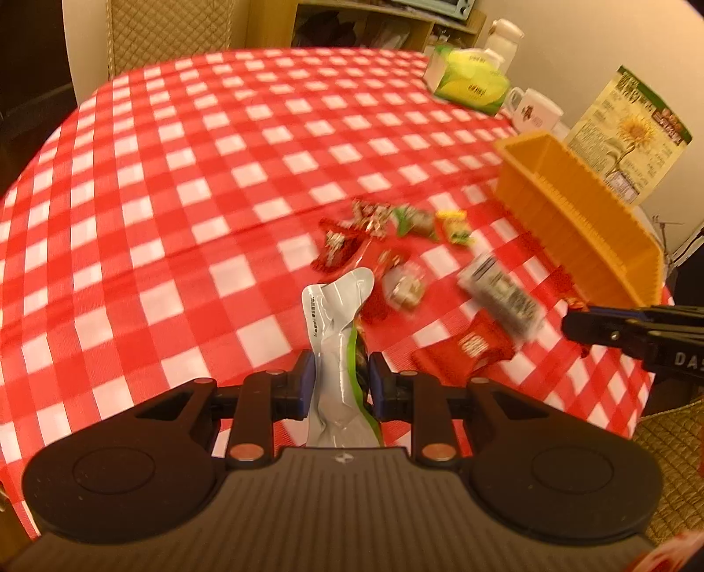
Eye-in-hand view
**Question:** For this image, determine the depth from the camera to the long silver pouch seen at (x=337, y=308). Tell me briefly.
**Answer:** Its depth is about 15.2 centimeters.

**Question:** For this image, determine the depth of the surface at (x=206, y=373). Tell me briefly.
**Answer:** Its depth is about 18.8 centimeters.

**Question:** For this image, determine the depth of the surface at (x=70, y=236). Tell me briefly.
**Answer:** Its depth is about 21.3 centimeters.

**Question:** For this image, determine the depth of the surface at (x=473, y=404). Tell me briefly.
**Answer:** Its depth is about 8.6 centimeters.

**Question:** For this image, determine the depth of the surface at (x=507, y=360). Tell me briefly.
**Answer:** Its depth is about 21.8 centimeters.

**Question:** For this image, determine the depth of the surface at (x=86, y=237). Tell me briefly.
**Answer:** Its depth is about 21.7 centimeters.

